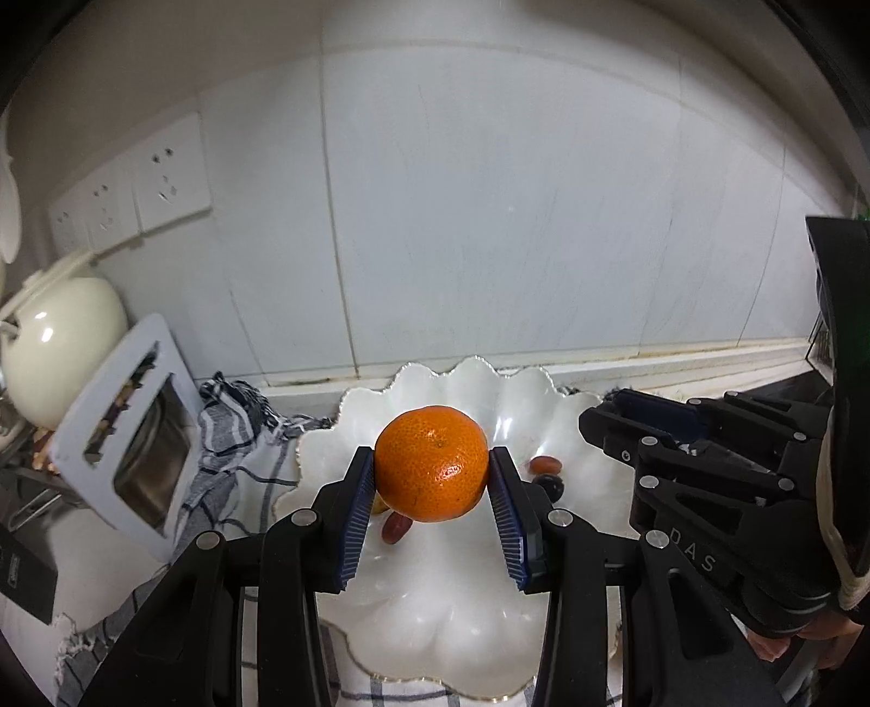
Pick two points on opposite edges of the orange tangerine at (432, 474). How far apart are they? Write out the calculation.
Actual size ≈ 4.2 cm
Edges: (429, 406), (435, 522)
Size in pixels = √((435 - 429)² + (522 - 406)²) = 116 px
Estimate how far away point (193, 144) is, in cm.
17.3
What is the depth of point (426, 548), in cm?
23.5
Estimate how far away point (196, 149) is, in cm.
17.7
